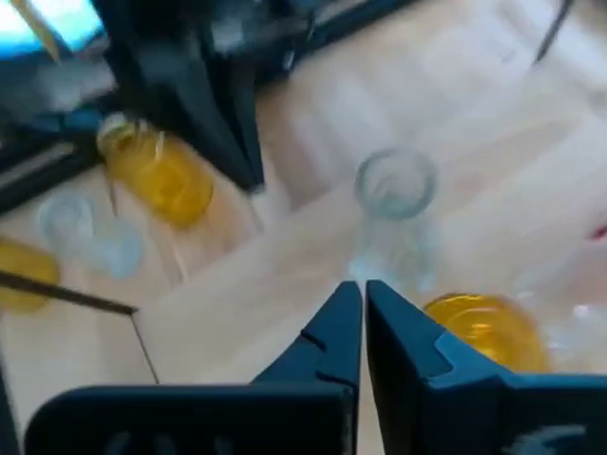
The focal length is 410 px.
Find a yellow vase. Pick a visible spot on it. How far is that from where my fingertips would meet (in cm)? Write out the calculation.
Where the fingertips would meet: pixel (362, 297), depth: about 10.9 cm
Yellow vase: pixel (151, 159), depth: about 32.7 cm
Ahead = object depth - fingertip depth = 32.7 - 10.9 = 21.8 cm
Right of the fingertips: about -14.8 cm
Down from the fingertips: about -7.3 cm
Straight-line distance = sqrt(ahead^2 + right^2 + down^2) = sqrt(21.8^2 + (-14.8)^2 + (-7.3)^2) = 27.3 cm
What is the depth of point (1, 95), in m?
0.158
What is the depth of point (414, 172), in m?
0.329
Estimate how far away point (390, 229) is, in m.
0.315
